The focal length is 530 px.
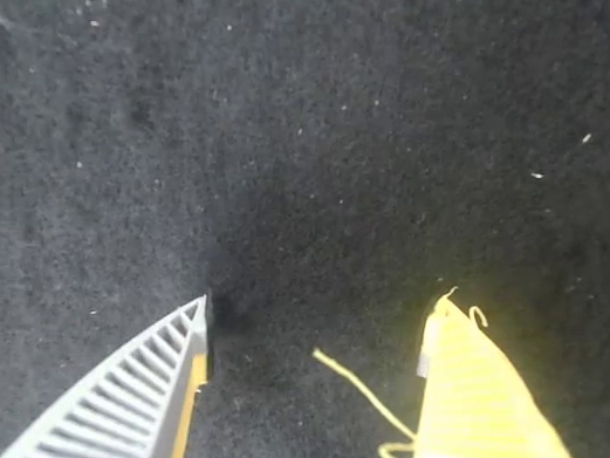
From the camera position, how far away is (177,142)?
4.59 inches

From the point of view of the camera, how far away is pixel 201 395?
0.132m

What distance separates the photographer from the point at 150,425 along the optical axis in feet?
0.269

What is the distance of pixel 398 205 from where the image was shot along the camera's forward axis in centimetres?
12.2

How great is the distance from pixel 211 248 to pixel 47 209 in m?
0.039

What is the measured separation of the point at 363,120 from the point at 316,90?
1.2cm

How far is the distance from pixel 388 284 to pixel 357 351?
1.9 cm

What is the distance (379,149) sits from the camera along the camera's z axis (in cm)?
11.9

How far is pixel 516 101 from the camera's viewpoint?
117mm

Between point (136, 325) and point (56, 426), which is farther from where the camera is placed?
point (136, 325)

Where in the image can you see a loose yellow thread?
(363, 390)

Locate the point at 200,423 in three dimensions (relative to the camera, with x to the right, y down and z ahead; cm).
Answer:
(-2.7, 5.0, 13.3)

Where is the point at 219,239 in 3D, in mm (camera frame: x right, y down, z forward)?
(-20, 2, 122)

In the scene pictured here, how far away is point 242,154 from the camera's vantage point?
11.8 cm

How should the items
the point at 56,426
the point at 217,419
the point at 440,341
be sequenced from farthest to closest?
the point at 217,419
the point at 440,341
the point at 56,426

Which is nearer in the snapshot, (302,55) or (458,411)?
(458,411)

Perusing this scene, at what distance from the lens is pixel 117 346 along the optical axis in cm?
12.7

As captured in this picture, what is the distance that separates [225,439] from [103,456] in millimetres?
65
